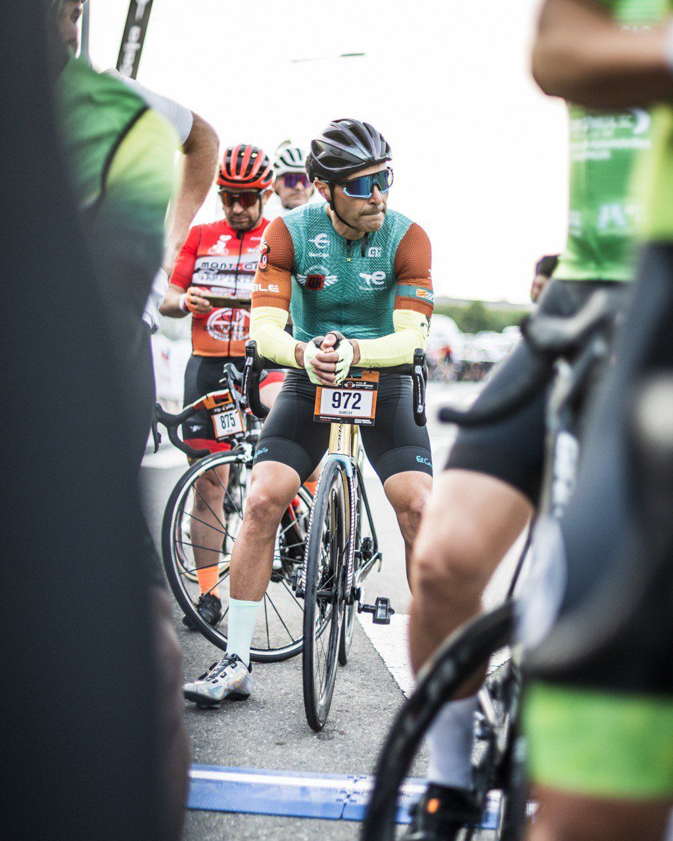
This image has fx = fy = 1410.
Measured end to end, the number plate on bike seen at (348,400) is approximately 0.19 m.
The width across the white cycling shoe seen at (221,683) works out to 0.10 m.
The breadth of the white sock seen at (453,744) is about 0.08 m.
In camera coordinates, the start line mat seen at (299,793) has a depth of 3.18 m.
